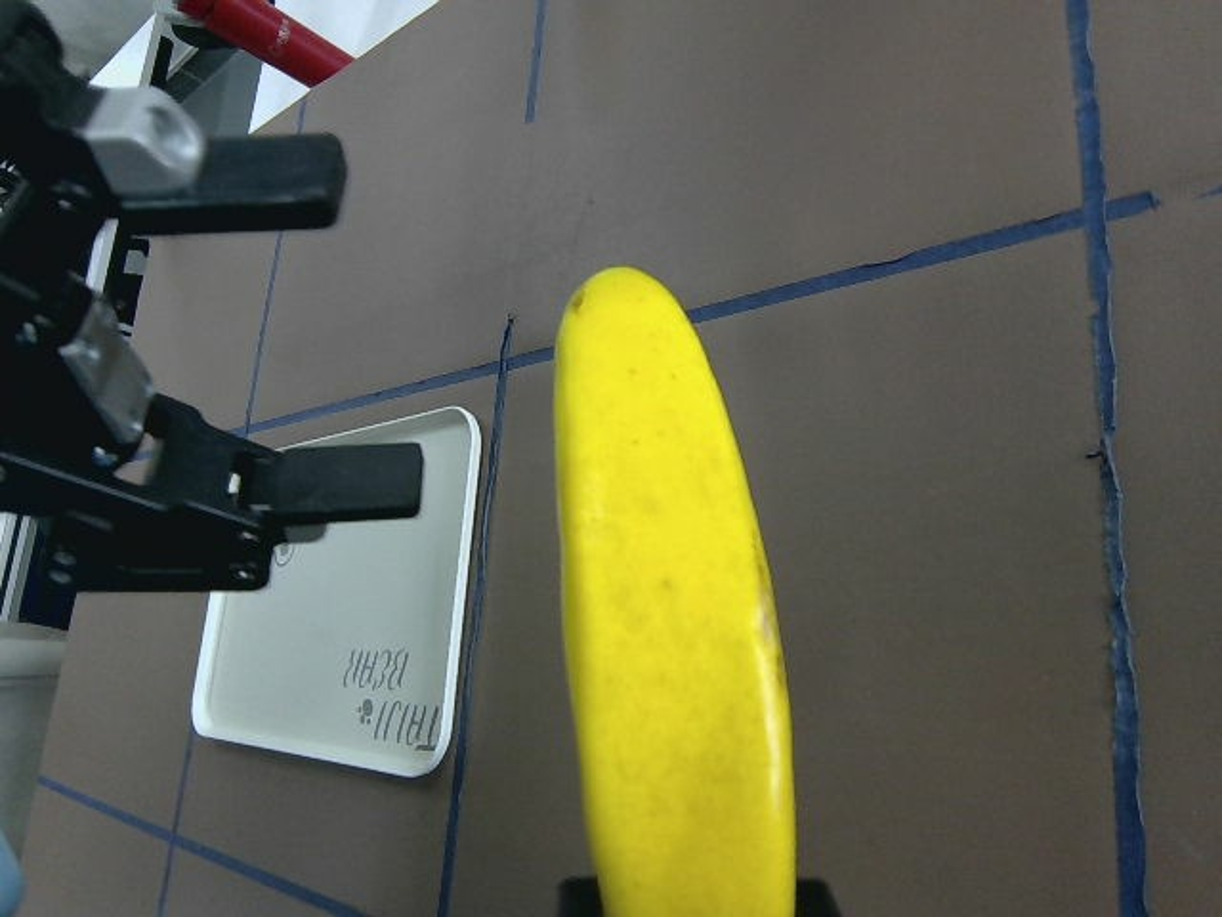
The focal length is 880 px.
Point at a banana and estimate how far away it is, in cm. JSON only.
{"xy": [673, 640], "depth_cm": 13.2}
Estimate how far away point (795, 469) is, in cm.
47.4
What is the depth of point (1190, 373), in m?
0.360
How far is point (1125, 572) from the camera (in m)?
0.359
